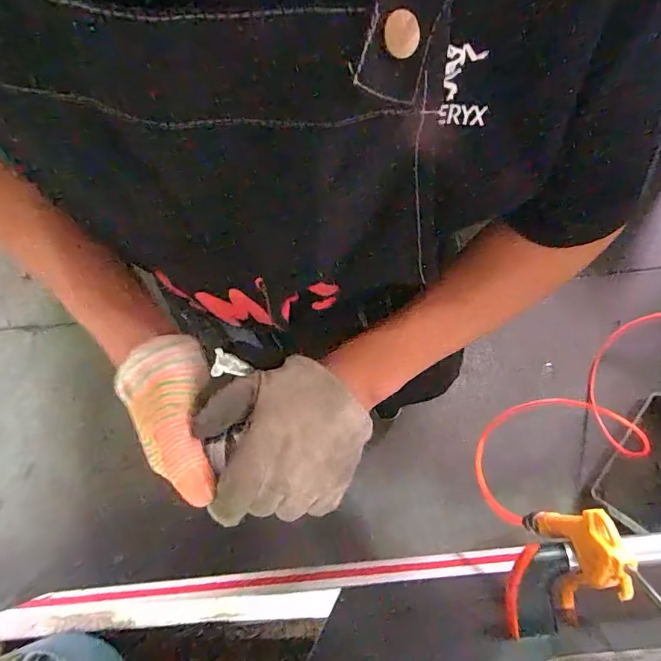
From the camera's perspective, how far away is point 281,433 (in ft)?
0.99

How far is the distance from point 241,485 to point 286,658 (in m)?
0.51

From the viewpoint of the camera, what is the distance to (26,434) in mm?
1504

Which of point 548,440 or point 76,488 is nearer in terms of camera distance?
point 548,440

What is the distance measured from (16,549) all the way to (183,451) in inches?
55.68

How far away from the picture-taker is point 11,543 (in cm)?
138.8

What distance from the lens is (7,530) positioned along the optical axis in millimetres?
1409

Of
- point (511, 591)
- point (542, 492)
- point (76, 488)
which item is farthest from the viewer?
point (76, 488)

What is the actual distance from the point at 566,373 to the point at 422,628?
38.86 inches

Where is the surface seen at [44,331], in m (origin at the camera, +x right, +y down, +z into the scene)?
(-0.870, 0.010, 1.578)

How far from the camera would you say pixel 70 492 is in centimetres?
140.5

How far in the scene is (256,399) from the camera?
1.036 feet

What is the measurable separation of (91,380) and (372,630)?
50.52 inches

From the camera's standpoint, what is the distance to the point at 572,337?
1.31 m

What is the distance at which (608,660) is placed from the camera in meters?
0.29

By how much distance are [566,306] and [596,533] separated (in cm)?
117.6

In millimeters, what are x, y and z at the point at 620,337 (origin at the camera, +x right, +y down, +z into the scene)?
(872, 23, 1278)

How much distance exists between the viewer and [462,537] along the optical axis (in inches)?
47.59

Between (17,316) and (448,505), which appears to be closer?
(448,505)

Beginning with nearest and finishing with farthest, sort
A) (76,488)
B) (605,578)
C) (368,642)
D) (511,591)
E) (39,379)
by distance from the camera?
(605,578) < (511,591) < (368,642) < (76,488) < (39,379)

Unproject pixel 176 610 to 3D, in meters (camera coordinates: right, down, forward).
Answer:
(-0.184, 0.346, 0.585)

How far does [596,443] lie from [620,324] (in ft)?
1.25

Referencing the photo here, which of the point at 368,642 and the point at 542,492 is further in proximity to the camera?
the point at 542,492
